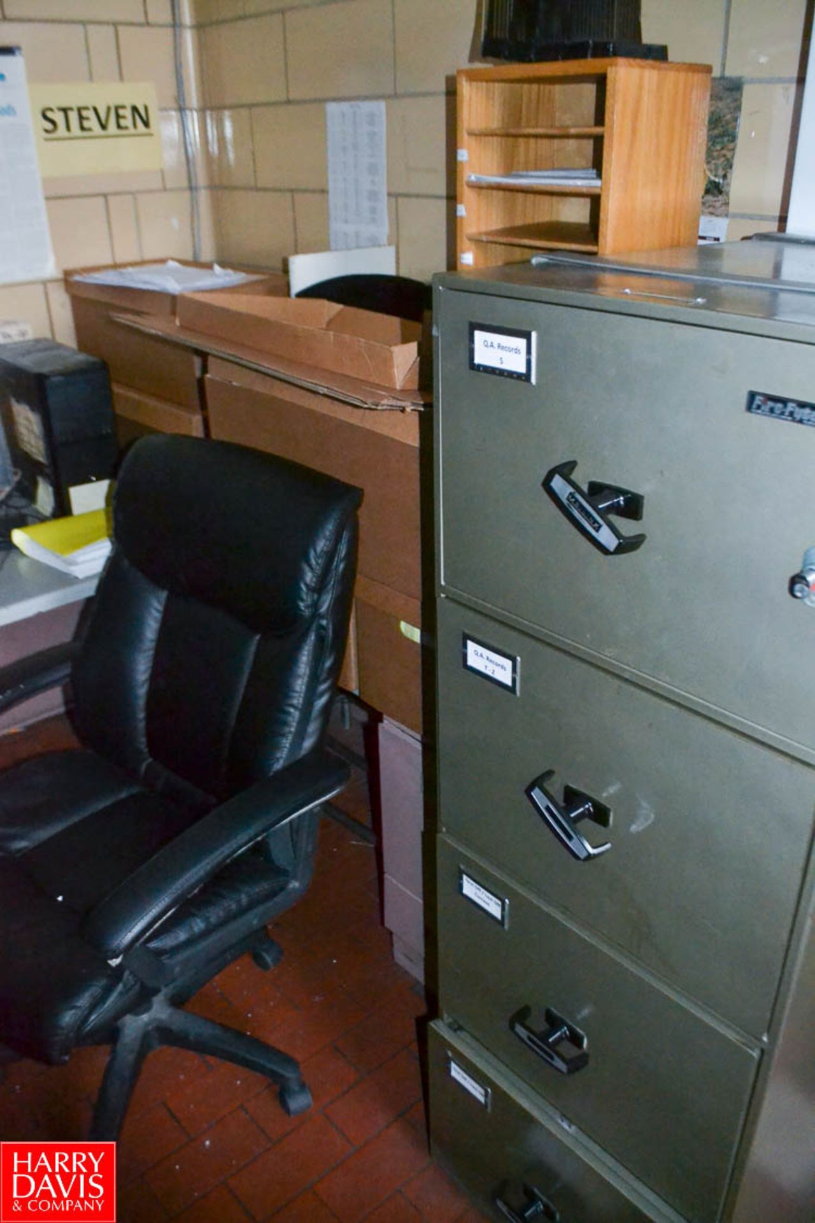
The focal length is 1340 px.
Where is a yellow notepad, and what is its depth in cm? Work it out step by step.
Pixel: (67, 542)
Edges: (11, 541), (110, 544)
Apparent size = sqrt((110 - 11)^2 + (544 - 541)^2) = 99 px
True size ≈ 19.3 cm
Distance from the camera = focal length * true size / apparent size = 1340 * 19.3 / 99 = 261.2 cm
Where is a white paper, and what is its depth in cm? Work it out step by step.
Pixel: (166, 276)
Edges: (76, 276), (256, 279)
Apparent size = sqrt((256 - 76)^2 + (279 - 276)^2) = 180 px
True size ≈ 37.7 cm
Distance from the camera = focal length * true size / apparent size = 1340 * 37.7 / 180 = 280.7 cm
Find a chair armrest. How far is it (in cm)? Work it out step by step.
Pixel: (208, 850)
Edges: (88, 941), (332, 757)
Apparent size = sqrt((332 - 88)^2 + (941 - 757)^2) = 306 px
True size ≈ 43.6 cm
Distance from the camera = focal length * true size / apparent size = 1340 * 43.6 / 306 = 190.9 cm
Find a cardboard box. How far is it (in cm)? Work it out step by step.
Pixel: (280, 367)
Edges: (111, 316), (422, 409)
Apparent size = sqrt((422 - 111)^2 + (409 - 316)^2) = 325 px
True size ≈ 51.9 cm
Distance from the camera = focal length * true size / apparent size = 1340 * 51.9 / 325 = 214.0 cm
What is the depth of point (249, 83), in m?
2.825
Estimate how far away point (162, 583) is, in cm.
224.5
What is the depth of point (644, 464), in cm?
153.8
